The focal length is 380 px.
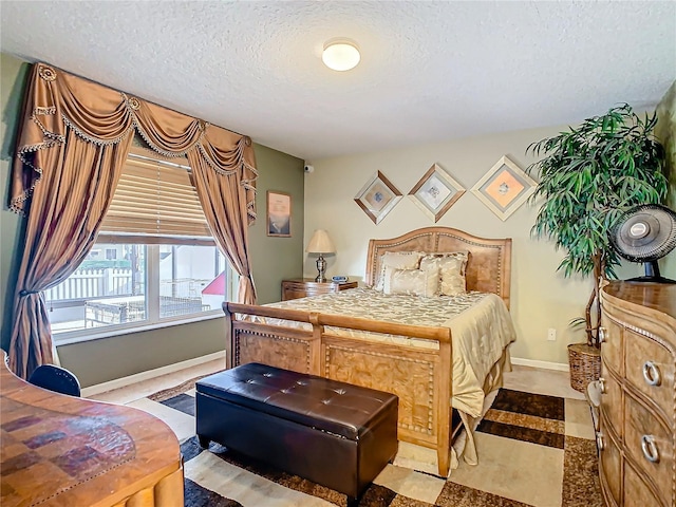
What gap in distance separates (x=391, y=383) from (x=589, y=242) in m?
2.10

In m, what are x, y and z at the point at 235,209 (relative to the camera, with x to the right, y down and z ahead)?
(-1.11, -0.47, 4.09)

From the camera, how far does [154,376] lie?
349cm

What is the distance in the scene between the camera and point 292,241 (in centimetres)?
516

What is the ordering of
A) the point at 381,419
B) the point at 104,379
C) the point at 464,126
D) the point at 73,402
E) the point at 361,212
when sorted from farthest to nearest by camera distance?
the point at 361,212
the point at 464,126
the point at 104,379
the point at 381,419
the point at 73,402

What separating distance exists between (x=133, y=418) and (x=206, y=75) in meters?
2.54

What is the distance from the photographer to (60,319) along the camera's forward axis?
3.02m

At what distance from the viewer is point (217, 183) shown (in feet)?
12.8

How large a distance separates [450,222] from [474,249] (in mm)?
429

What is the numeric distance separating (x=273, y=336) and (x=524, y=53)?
2.47m

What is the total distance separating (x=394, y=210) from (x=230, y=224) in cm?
196

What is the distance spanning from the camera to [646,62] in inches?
98.6

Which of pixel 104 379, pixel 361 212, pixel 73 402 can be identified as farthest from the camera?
pixel 361 212

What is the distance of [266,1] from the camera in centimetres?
192

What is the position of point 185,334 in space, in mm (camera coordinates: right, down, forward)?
(-1548, 820, 3832)

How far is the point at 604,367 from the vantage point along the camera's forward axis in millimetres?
1646

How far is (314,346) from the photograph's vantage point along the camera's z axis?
2418 mm

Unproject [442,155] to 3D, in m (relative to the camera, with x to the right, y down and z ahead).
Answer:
(1.20, -1.13, 4.37)

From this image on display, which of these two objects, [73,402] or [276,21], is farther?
[276,21]

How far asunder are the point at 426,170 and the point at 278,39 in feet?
8.60

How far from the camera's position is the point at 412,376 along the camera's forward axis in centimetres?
209

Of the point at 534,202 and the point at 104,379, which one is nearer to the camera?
the point at 104,379

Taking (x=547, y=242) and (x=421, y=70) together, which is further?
(x=547, y=242)
